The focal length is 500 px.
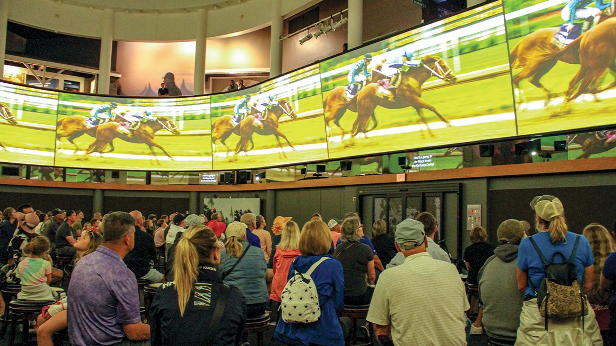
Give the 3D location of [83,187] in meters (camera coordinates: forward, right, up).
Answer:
(16.06, -7.14, -0.46)

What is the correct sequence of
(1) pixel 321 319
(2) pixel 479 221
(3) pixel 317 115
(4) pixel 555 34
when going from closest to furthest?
(1) pixel 321 319, (4) pixel 555 34, (2) pixel 479 221, (3) pixel 317 115

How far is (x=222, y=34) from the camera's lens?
59.5ft

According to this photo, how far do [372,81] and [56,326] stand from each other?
25.6ft

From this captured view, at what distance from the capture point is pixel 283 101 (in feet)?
42.3

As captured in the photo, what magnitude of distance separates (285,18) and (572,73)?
1084 centimetres

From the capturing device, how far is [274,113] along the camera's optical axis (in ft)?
43.6

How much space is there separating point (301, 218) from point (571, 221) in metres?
6.95

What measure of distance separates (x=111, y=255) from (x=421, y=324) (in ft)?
5.83

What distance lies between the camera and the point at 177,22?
18.9m

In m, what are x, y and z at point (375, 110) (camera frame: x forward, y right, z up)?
(10.13, 1.35, 1.25)

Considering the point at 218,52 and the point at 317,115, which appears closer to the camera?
the point at 317,115

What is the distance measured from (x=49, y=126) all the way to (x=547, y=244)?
50.2ft

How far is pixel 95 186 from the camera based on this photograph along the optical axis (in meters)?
16.2

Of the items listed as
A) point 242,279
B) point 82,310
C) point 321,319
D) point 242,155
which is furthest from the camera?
point 242,155

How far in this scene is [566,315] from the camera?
125 inches

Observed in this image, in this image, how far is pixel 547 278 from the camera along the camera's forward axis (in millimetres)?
3246

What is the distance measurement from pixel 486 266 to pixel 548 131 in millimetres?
4352

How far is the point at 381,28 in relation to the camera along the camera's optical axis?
556 inches

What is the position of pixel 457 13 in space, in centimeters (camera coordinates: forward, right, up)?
(838, 248, 264)

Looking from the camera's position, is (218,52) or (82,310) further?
(218,52)

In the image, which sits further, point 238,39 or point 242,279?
point 238,39

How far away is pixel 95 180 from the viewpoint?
1630 cm
